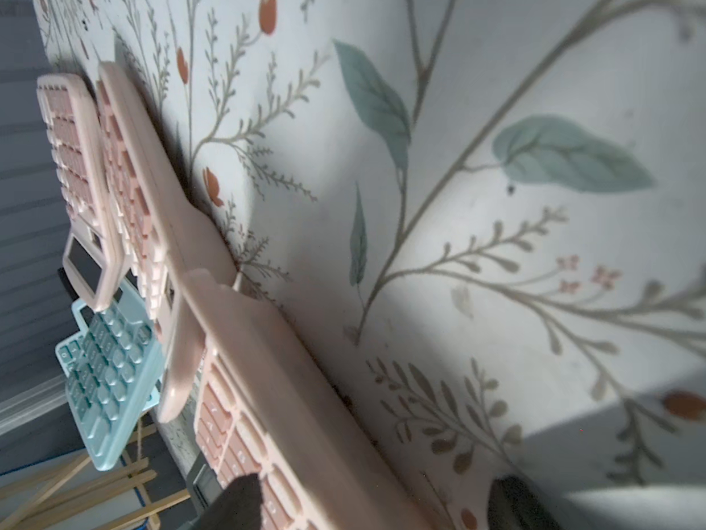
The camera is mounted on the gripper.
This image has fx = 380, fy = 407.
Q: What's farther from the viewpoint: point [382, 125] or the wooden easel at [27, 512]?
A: the wooden easel at [27, 512]
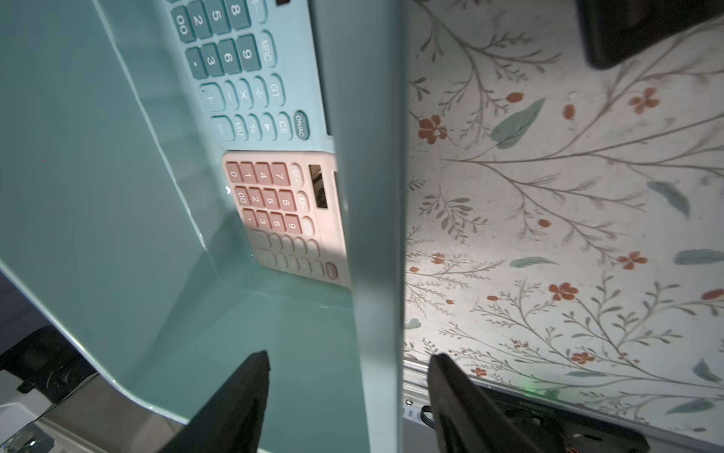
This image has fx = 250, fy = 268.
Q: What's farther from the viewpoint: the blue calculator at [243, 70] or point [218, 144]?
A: point [218, 144]
